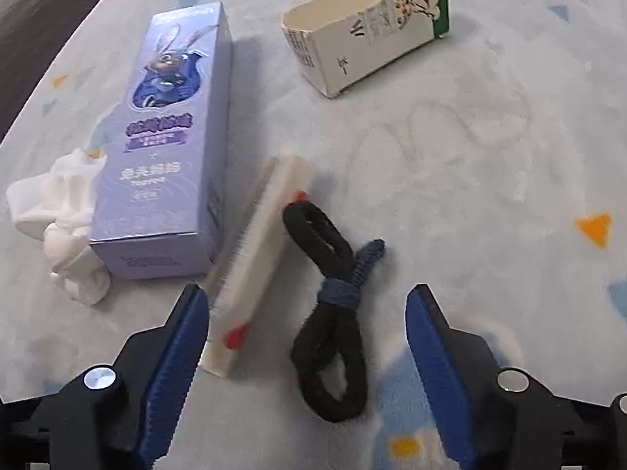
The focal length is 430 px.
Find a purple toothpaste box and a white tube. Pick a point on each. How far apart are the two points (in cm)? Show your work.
Purple toothpaste box: pixel (172, 134), depth ~ 16.4 cm
White tube: pixel (256, 253), depth ~ 14.6 cm
Difference across the image ~ 5.7 cm
Depth difference = 16.4 - 14.6 = 1.8 cm
Straight-line distance = sqrt(difference across the image**2 + depth difference**2) = sqrt(5.7**2 + 1.8**2) = 6.0 cm
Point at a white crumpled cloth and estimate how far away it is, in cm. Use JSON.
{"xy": [61, 211], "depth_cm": 16.5}
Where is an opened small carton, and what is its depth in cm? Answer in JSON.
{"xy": [367, 30], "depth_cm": 18.6}
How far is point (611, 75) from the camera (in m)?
0.174
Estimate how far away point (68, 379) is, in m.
0.150
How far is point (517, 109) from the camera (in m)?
0.175
